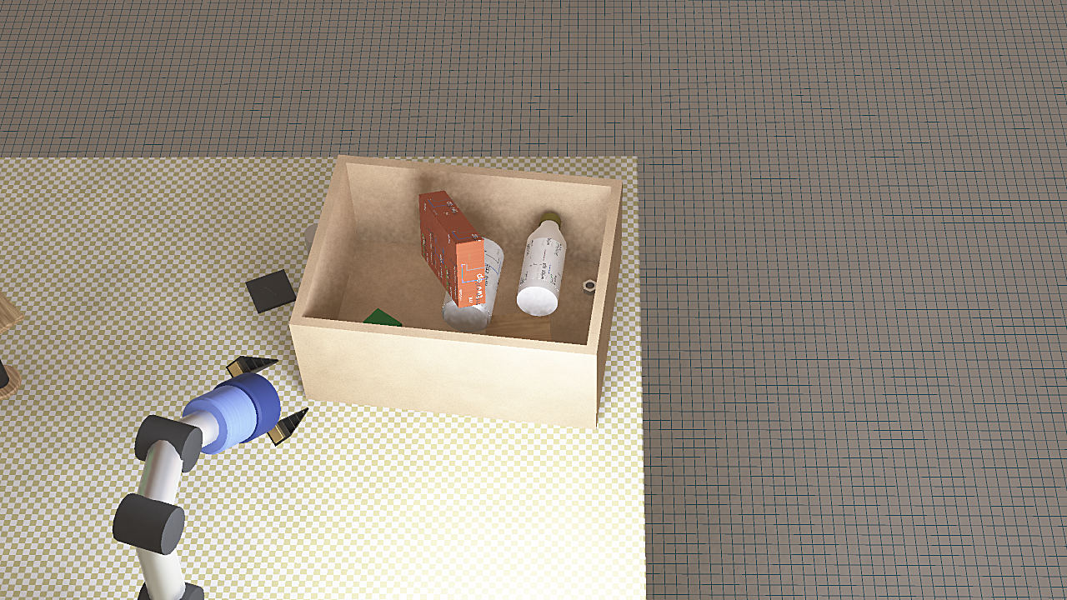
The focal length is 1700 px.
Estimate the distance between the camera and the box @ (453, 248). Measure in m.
Around 2.19 m

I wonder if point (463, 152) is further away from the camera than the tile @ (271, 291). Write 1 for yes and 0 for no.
1

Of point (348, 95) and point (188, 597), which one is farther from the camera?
Point (348, 95)

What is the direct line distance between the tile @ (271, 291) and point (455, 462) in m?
Around 0.40 m

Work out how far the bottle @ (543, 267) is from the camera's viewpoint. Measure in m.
Around 2.28 m

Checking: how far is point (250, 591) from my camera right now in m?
Around 2.16 m

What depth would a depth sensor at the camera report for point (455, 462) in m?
Around 2.27 m

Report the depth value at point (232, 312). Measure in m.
Around 2.43 m

